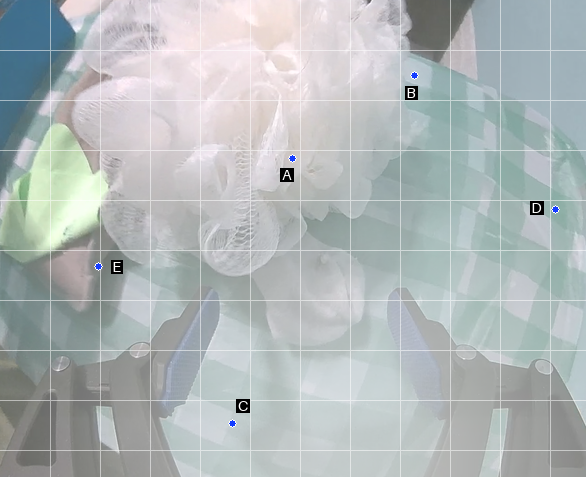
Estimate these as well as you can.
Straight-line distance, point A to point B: 0.186 metres.
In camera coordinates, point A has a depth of 0.088 metres.
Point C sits 0.164 metres from the camera.
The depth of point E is 0.166 metres.
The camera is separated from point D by 0.178 metres.
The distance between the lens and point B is 0.201 metres.
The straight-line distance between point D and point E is 0.358 metres.
